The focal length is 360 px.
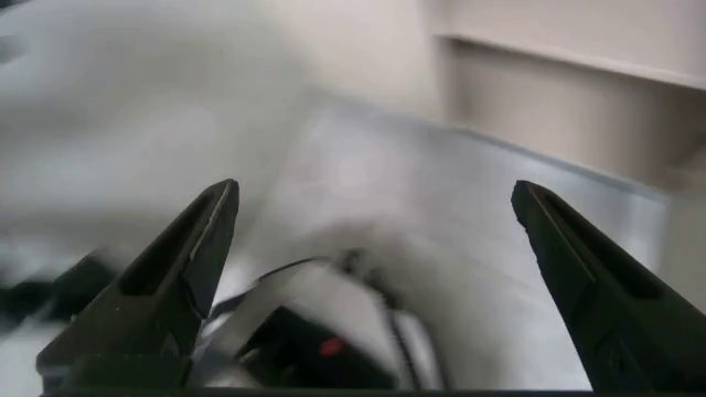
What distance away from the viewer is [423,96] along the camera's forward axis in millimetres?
622

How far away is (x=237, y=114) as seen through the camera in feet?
2.87

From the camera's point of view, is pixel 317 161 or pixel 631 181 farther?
pixel 317 161

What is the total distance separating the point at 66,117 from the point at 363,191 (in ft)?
2.13

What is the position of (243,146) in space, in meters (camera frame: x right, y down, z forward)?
(-0.276, -0.132, 0.928)

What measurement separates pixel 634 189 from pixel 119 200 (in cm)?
105.3

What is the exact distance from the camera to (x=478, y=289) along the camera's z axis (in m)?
0.81

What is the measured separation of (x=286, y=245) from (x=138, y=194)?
0.40 metres

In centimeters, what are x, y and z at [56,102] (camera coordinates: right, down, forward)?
(-48.5, -15.8, 59.3)

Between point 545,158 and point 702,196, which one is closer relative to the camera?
point 702,196

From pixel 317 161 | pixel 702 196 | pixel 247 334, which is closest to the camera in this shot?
pixel 702 196

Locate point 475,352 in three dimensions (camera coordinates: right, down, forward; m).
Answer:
(0.274, 0.339, 0.788)

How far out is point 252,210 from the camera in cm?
105.5

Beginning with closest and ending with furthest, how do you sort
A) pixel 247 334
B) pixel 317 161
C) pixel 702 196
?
pixel 702 196
pixel 247 334
pixel 317 161

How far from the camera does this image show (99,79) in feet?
2.05

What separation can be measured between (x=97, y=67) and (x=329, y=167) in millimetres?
584

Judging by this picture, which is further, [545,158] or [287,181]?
[287,181]

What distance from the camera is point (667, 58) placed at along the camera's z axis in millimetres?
396

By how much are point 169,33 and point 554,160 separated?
810 mm

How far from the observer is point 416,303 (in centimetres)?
85.7

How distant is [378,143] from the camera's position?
3.295 feet

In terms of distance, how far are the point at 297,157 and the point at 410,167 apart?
0.35m

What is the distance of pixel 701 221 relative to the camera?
0.47 m
